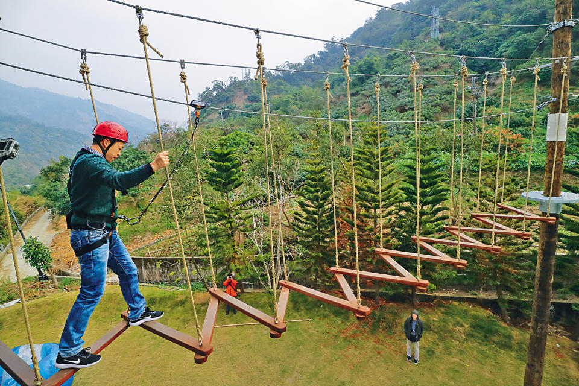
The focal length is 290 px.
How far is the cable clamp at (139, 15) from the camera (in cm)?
181.7
